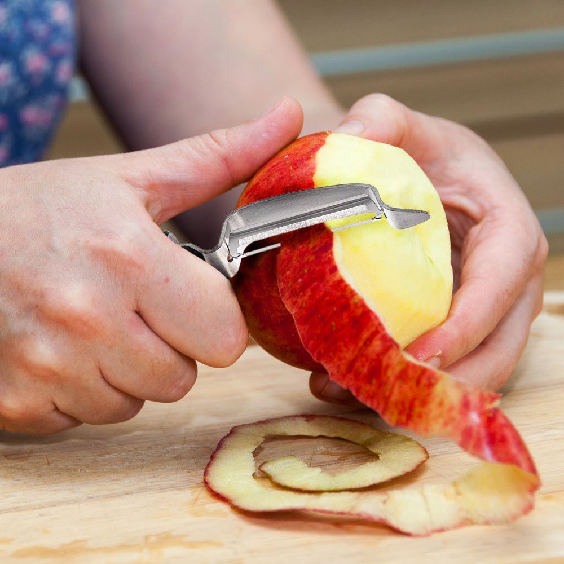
**Camera distance of the vegetable peeler at (x=295, y=219) in cm? Number only.**
35.9

